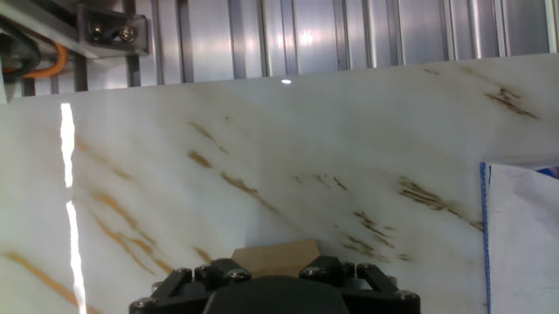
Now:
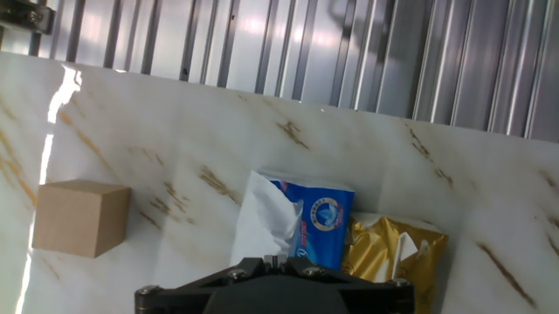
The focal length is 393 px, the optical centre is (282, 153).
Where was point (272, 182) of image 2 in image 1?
[541, 172]
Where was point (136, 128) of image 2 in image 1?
[298, 149]
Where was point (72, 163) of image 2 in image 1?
[223, 219]
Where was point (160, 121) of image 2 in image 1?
[327, 132]
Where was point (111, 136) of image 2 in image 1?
[267, 169]
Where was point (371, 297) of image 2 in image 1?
on the gripper
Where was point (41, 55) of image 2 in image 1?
[145, 83]
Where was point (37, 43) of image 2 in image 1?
[135, 69]
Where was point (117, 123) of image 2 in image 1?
[271, 149]
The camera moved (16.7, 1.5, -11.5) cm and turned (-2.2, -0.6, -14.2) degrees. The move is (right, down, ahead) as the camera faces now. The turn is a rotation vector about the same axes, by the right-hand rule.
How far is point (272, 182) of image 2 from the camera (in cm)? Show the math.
Match in image 1: (541, 172)
Lens distortion: small
Without the rotation = (541, 172) rotated by (2.2, 0.6, 14.2) degrees = (535, 221)
Disparity in x = 535 - 272 = 263 px
Pixels from centre = 535 - 282 = 253 px
Depth = (focal length · move right - pixels from centre · move ahead) / disparity = (393 · 16.7 - 253 · (-11.5)) / 263 = (6563.1 - (-2909.5)) / 263 = 9472.6 / 263 = 36.0 cm
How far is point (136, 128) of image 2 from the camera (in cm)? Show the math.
Match in image 1: (298, 149)
Lens distortion: small
Without the rotation = (298, 149) rotated by (2.2, 0.6, 14.2) degrees = (304, 139)
Disparity in x = 304 - 136 = 168 px
Pixels from centre = 304 - 282 = 22 px
Depth = (focal length · move right - pixels from centre · move ahead) / disparity = (393 · 16.7 - 22 · (-11.5)) / 168 = (6563.1 - (-253)) / 168 = 6816.1 / 168 = 40.6 cm
